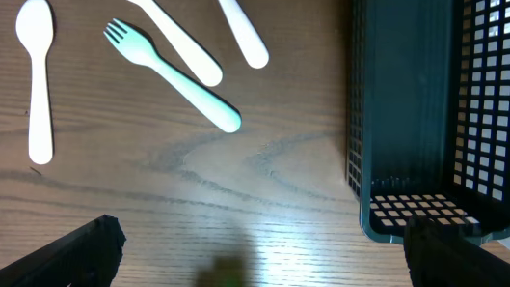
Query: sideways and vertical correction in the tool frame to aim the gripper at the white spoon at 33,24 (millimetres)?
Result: left by 215 mm, up by 26 mm
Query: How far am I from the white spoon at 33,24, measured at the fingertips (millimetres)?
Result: 319 mm
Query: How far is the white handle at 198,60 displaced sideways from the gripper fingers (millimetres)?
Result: left by 59 mm
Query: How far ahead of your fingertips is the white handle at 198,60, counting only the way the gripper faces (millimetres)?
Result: 227 mm
